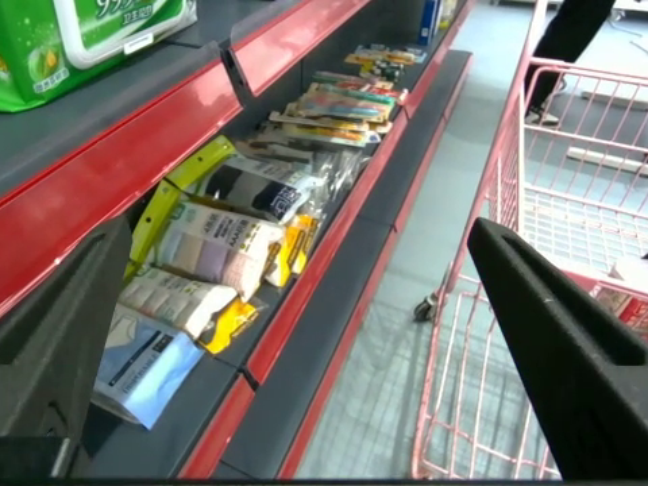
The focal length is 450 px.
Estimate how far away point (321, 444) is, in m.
1.02
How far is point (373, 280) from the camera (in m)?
1.25
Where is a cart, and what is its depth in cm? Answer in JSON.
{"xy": [574, 180], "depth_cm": 173.4}
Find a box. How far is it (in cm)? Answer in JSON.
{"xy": [151, 355], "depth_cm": 57.4}
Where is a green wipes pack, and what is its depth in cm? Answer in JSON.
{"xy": [19, 49], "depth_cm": 23.7}
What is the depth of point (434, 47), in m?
1.41
